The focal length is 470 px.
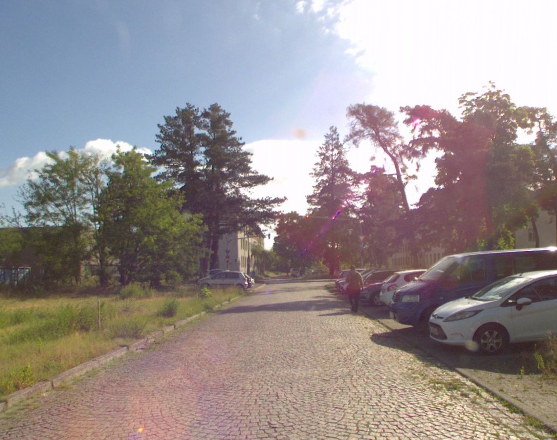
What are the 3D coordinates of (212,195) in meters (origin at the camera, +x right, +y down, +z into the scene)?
(-7.70, -2.68, 56.00)

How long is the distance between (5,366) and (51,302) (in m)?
17.3

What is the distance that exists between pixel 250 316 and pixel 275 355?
7.57 metres

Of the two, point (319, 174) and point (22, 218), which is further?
point (319, 174)

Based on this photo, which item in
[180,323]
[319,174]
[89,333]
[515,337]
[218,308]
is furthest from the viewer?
[319,174]

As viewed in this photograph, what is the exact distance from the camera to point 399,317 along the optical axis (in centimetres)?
1113

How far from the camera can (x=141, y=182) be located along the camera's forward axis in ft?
114

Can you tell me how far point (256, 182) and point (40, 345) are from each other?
155ft

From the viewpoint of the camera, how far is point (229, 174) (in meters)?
57.5

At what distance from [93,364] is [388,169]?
4910 cm

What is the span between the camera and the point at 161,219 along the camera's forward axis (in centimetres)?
3372

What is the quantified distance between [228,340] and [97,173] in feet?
82.4

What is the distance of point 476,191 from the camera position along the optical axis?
3300cm

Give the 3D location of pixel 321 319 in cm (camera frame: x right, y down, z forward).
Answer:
(132, 300, 1391)

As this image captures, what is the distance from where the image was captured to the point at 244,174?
183ft

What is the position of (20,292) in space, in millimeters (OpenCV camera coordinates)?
(-15518, 4370, 28296)

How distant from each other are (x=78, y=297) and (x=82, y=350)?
19.9 meters

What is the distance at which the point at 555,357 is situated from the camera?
22.4ft

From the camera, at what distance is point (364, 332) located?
11514mm

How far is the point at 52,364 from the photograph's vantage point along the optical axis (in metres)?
7.43

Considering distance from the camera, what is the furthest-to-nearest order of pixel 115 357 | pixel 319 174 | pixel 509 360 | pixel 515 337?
pixel 319 174 → pixel 115 357 → pixel 515 337 → pixel 509 360

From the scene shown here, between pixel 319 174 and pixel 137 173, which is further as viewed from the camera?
pixel 319 174
